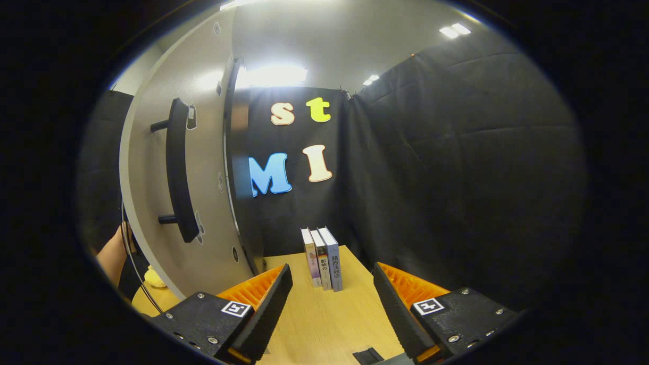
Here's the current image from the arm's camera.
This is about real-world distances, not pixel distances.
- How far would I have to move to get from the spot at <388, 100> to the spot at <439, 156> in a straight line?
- 20.7 inches
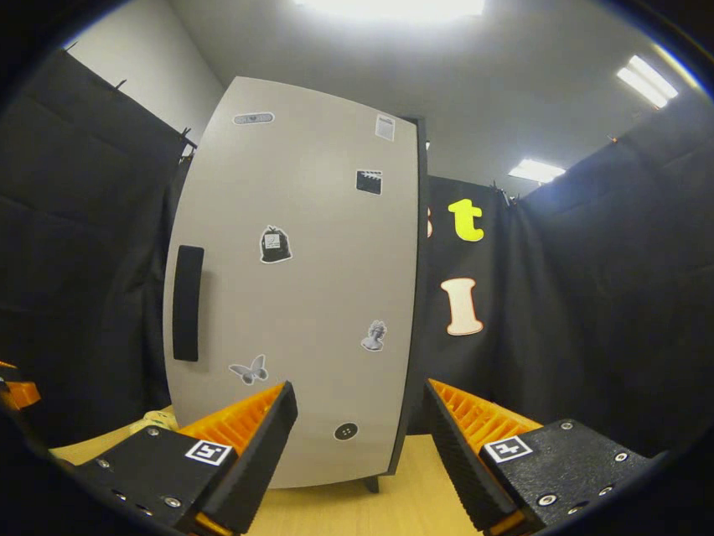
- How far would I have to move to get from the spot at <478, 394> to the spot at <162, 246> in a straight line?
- 59.1 inches
